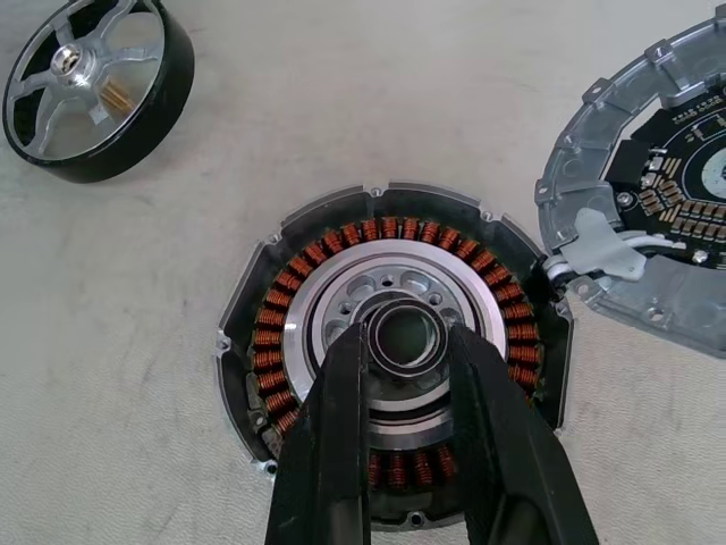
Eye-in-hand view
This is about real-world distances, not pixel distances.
Please compute the straight-line distance between point column 420, row 471 and point column 180, row 325. Close to 9.5 cm.
Find the depth of point column 420, row 471. 9.9 cm from the camera.
Who is nearer to the camera, point column 51, row 33 or point column 276, row 253? point column 276, row 253
Is point column 202, row 350 or point column 354, row 447 the nearer one? point column 354, row 447
Where along the depth axis is point column 180, row 325, counting from the camera? The camera is 15.2 cm from point column 180, row 325.
